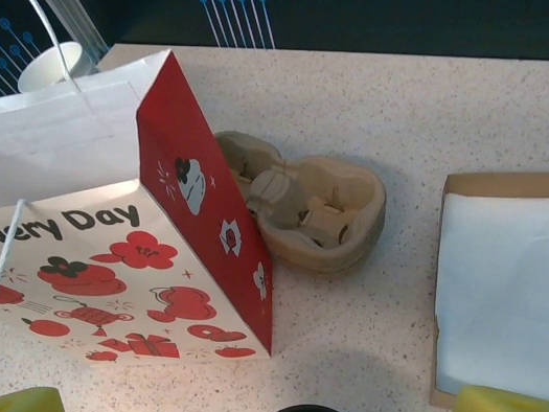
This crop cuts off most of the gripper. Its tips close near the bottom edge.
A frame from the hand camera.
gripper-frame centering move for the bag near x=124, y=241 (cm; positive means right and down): (-7.4, +2.5)
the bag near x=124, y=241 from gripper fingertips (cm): 16.6
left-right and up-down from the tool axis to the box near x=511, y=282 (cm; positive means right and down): (+22.2, +10.3)
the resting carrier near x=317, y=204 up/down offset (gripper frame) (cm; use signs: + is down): +6.7
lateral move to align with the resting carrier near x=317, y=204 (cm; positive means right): +6.5
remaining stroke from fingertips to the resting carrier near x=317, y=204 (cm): 33.1
